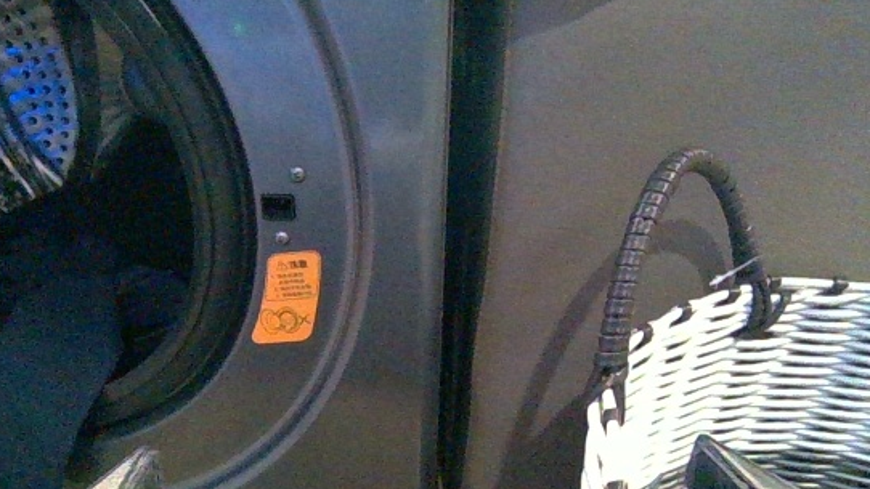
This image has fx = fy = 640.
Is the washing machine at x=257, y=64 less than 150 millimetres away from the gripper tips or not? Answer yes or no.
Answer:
No.
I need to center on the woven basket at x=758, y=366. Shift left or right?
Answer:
Right.
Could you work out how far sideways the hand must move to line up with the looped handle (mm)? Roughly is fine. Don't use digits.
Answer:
Right by one hundred thirty millimetres.
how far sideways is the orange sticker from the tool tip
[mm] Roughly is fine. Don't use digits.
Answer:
Left by fifty-one millimetres.
